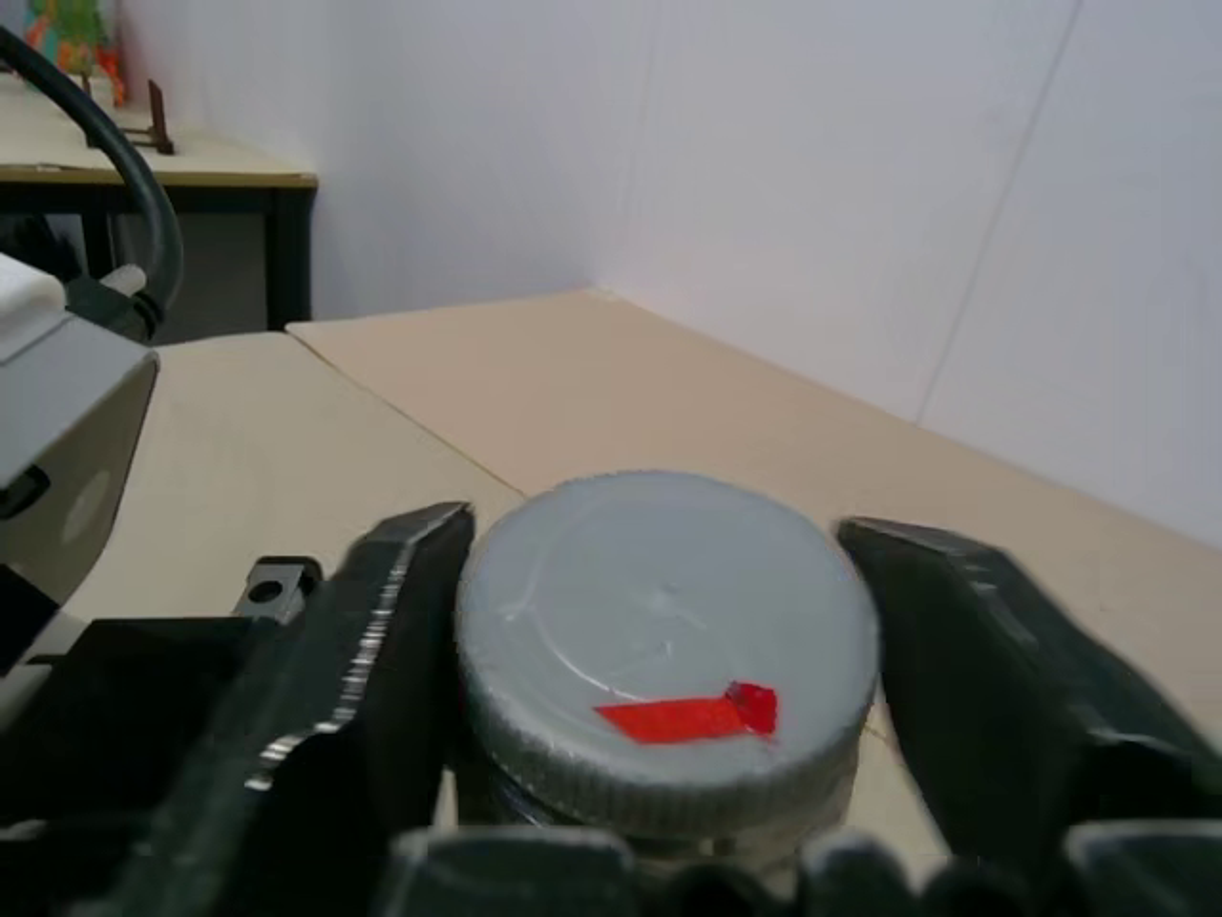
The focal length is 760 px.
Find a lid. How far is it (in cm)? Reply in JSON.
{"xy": [667, 619], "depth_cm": 7.6}
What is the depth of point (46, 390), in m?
0.090
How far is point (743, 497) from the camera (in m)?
0.094
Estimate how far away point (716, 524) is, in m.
0.089
